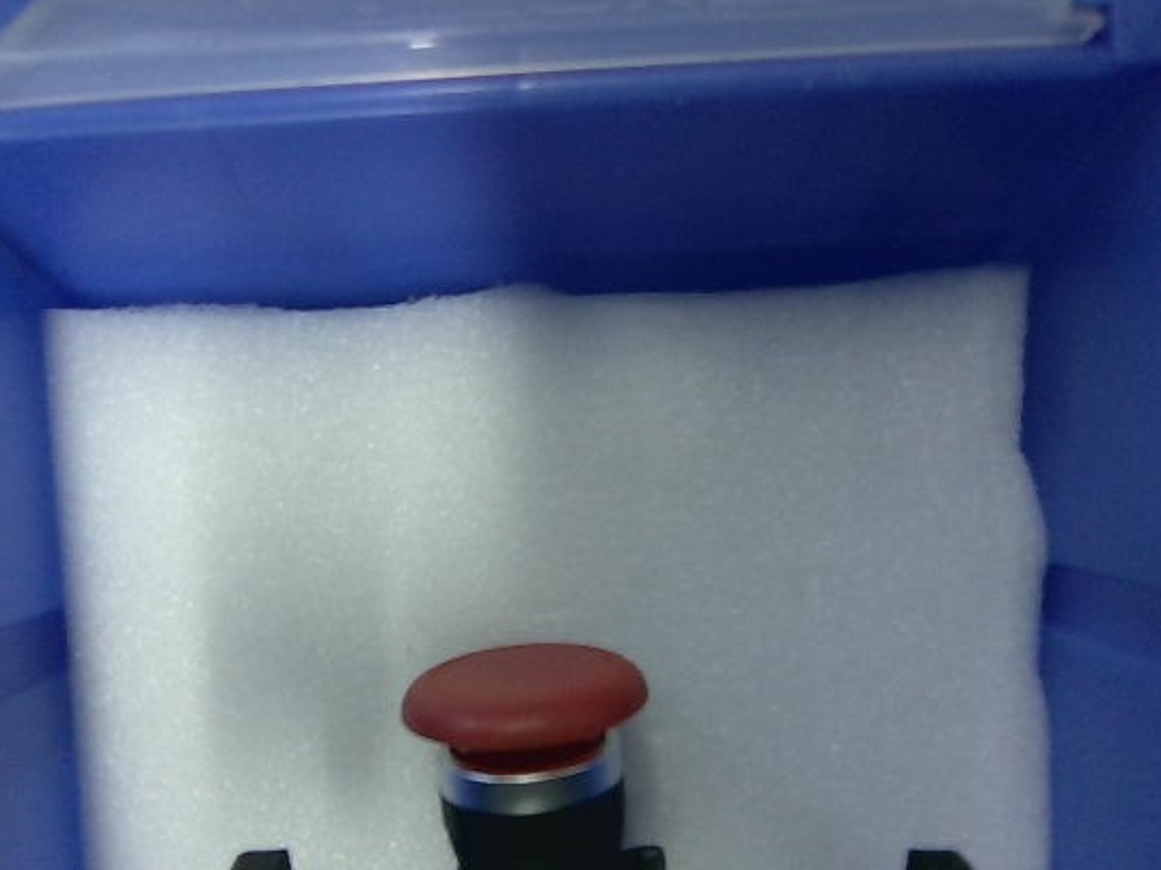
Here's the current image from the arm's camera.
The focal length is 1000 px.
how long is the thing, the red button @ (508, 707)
0.038 m

